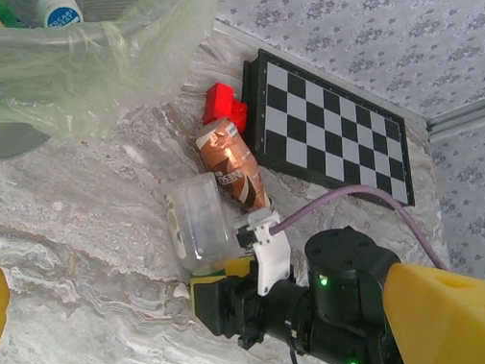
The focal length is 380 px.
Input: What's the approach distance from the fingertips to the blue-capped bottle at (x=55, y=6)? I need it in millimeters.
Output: ~216 millimeters
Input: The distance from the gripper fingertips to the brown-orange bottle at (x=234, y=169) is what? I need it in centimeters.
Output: ~39.5 centimeters
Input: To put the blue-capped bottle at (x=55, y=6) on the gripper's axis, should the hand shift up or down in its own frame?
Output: Up
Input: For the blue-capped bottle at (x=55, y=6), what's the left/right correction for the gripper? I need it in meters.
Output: Left: 0.100 meters
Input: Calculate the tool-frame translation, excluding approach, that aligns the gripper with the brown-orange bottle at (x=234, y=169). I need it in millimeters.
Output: Right: 53 millimeters, down: 164 millimeters
